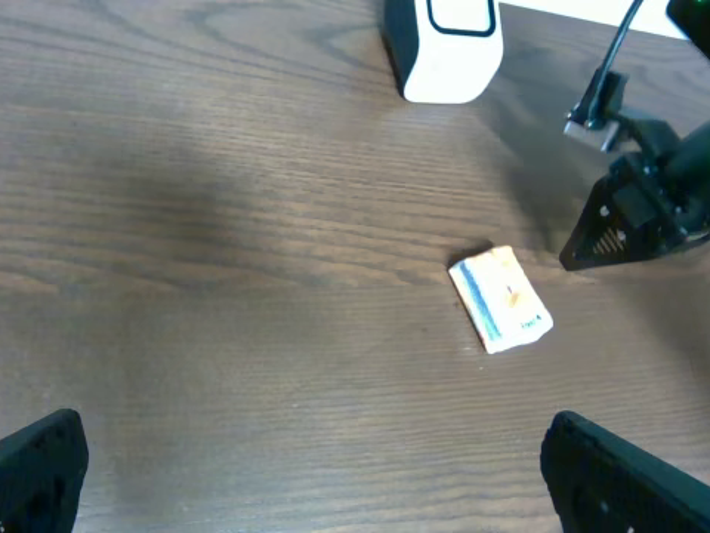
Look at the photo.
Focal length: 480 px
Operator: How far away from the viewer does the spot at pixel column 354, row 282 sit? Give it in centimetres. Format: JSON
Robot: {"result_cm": 36.8}
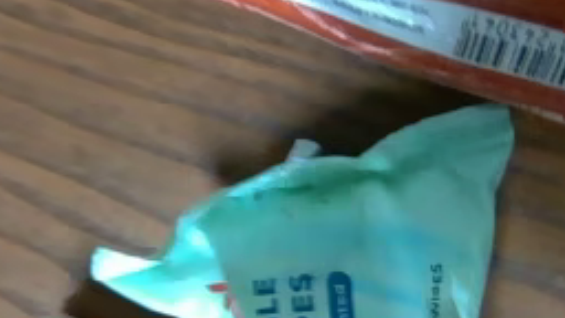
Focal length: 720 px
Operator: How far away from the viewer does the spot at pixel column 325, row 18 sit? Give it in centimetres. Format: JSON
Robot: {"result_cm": 13.4}
